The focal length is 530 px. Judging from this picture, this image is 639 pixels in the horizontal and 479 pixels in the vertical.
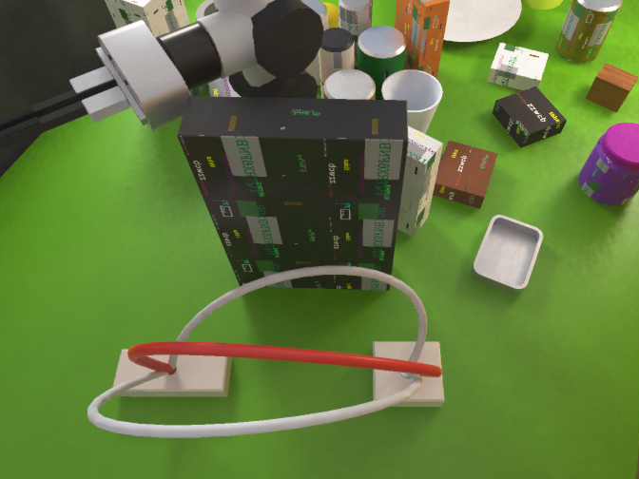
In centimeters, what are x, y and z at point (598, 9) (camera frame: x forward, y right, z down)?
(81.3, 44.1, -36.5)

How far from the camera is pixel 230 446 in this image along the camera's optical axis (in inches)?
24.02

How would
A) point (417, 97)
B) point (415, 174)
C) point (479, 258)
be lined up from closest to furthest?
point (415, 174) → point (479, 258) → point (417, 97)

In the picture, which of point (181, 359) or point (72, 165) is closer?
point (181, 359)

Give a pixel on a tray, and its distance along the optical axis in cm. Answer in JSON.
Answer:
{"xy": [507, 255], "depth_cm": 71.3}

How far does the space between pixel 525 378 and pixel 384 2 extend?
29.55 inches

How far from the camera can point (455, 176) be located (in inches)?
29.75

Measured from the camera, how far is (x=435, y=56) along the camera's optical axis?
82.3 centimetres

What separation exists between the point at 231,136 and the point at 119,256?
37.0 centimetres

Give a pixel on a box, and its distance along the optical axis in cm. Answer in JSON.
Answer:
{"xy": [529, 116], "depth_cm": 80.8}

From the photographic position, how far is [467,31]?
3.141 feet

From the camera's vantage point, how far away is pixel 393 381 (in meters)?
0.608

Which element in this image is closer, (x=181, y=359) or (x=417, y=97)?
(x=181, y=359)

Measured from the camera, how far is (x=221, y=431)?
0.373 meters

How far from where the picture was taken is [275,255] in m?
0.636

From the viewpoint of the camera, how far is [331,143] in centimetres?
45.9

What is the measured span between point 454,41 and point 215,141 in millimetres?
649

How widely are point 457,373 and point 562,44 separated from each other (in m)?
0.620

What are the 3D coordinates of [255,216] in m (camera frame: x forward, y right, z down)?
(0.566, -0.068, -0.025)
